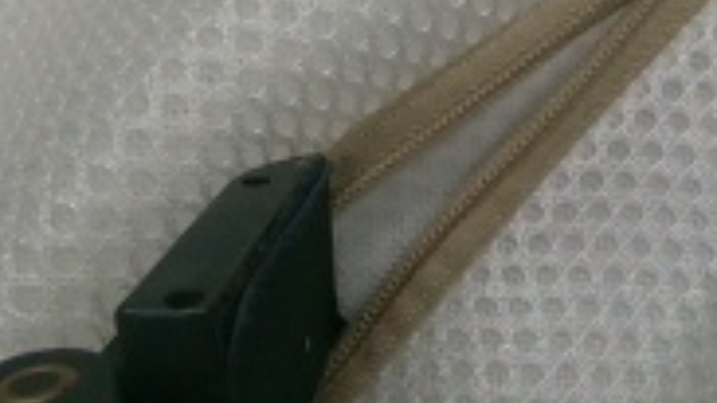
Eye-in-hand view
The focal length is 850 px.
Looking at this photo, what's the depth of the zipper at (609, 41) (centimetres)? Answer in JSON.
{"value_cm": 10.0}

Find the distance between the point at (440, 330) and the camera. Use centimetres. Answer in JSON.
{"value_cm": 9.5}

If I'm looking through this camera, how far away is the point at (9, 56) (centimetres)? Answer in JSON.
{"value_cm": 11.4}

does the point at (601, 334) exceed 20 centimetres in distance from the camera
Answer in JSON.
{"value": false}

